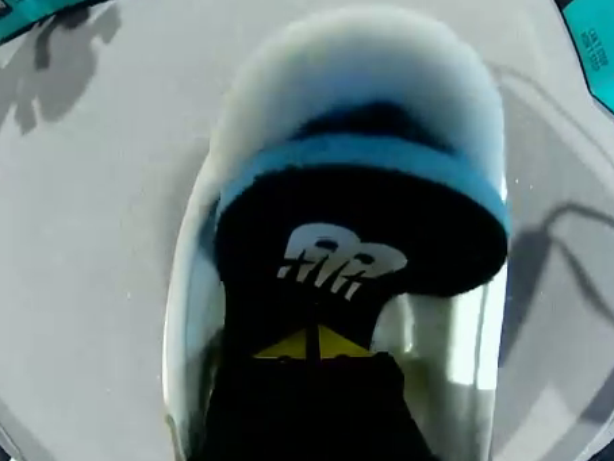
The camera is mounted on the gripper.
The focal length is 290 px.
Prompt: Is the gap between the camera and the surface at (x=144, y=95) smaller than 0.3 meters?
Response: yes

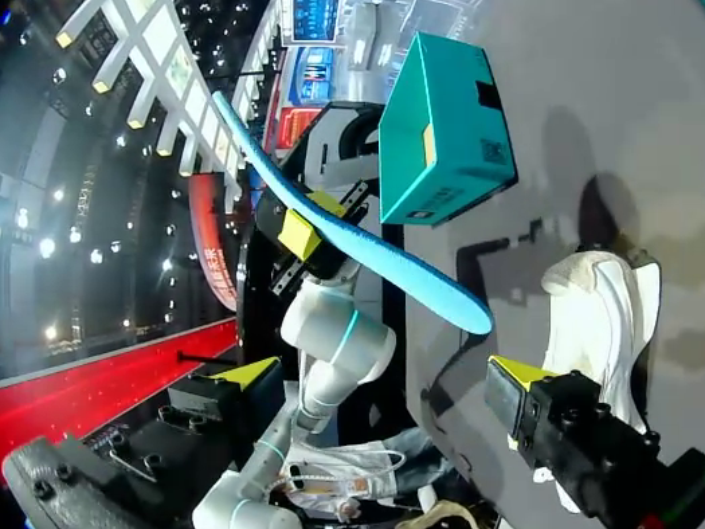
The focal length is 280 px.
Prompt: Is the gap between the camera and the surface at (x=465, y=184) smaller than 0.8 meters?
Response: yes

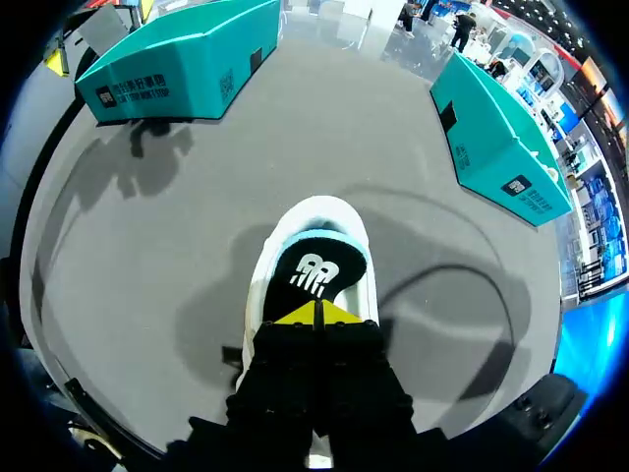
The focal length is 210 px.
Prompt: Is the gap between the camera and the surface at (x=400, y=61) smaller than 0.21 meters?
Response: no

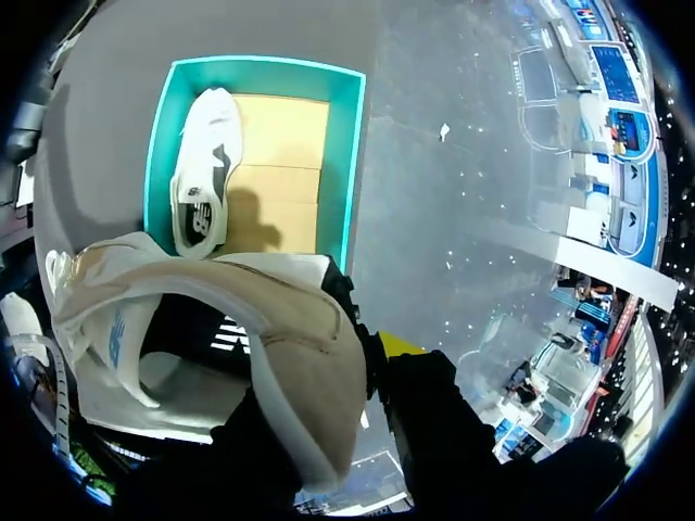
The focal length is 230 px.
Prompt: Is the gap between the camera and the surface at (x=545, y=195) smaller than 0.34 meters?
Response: no

